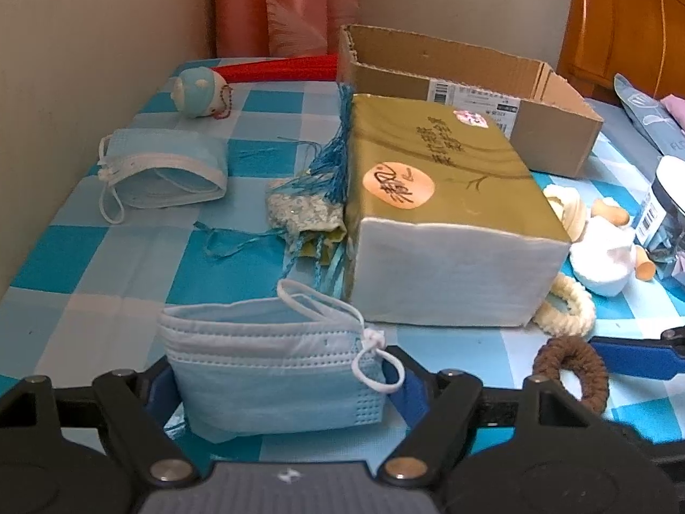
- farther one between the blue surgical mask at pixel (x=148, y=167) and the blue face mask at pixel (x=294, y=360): The blue surgical mask
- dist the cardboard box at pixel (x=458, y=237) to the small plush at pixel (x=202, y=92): 25.7 centimetres
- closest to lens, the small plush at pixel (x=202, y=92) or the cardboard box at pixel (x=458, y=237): The cardboard box
